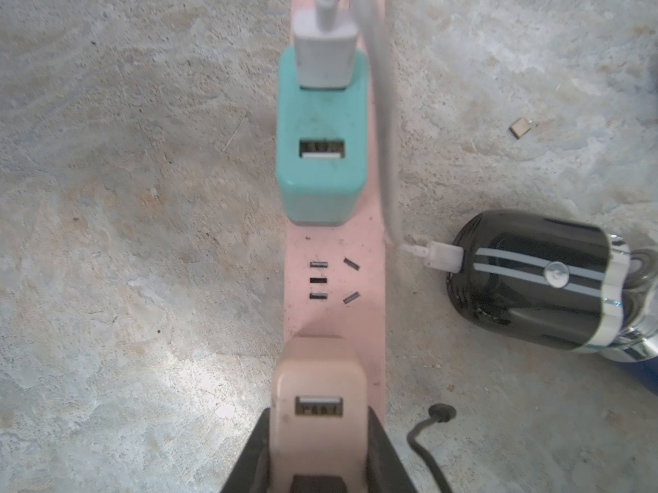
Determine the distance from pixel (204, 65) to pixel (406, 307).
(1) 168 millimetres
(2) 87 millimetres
(1) 168 millimetres
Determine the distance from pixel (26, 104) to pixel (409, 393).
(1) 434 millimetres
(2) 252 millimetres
(2) 252 millimetres
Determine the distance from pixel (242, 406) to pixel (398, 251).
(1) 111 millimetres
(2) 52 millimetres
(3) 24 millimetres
(1) 111 millimetres
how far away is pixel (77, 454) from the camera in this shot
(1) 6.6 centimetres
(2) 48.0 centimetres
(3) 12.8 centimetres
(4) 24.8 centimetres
(3) 12.8 centimetres
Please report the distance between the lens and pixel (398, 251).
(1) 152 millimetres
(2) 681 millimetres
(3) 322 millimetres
(1) 152 millimetres
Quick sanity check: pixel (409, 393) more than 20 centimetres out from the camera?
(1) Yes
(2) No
(2) No
